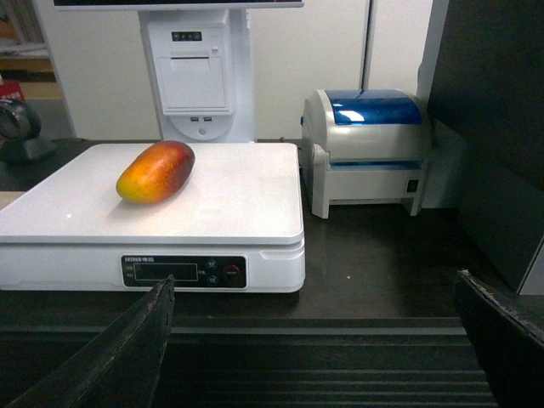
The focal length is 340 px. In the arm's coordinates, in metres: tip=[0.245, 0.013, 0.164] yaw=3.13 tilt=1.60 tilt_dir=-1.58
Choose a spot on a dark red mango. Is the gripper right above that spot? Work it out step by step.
Dark red mango: pixel (157, 171)
Spot straight below the gripper: below the picture
Error right in the picture: about -0.148 m
Error up in the picture: about 0.276 m
Picture right, in the arm's axes = (cos(yaw), sin(yaw)) = (cos(3.13), sin(3.13)) = (-1.000, 0.012)
Picture up, in the arm's axes = (-sin(yaw), cos(yaw)) = (-0.012, -1.000)
Move = error right * picture right + error up * picture up = -0.148 * (-1.000, 0.012) + 0.276 * (-0.012, -1.000) = (0.145, -0.278) m
Target = tip + move = (0.245, 0.013) + (0.145, -0.278) = (0.390, -0.265) m
Length of the move = sqrt(0.145^2 + (-0.278)^2) = 0.314 m
Lined up (within 0.02 m)? 0.314 >= 0.02, so no
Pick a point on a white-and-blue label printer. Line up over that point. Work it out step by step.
White-and-blue label printer: pixel (365, 149)
Spot straight below the gripper: below the picture
Error right in the picture: about 0.108 m
Error up in the picture: about 0.388 m
Picture right, in the arm's axes = (cos(yaw), sin(yaw)) = (cos(3.13), sin(3.13)) = (-1.000, 0.012)
Picture up, in the arm's axes = (-sin(yaw), cos(yaw)) = (-0.012, -1.000)
Move = error right * picture right + error up * picture up = 0.108 * (-1.000, 0.012) + 0.388 * (-0.012, -1.000) = (-0.113, -0.387) m
Target = tip + move = (0.245, 0.013) + (-0.113, -0.387) = (0.132, -0.374) m
Length of the move = sqrt((-0.113)^2 + (-0.387)^2) = 0.403 m
Lined up already (within 0.02 m)? 0.403 >= 0.02, so no
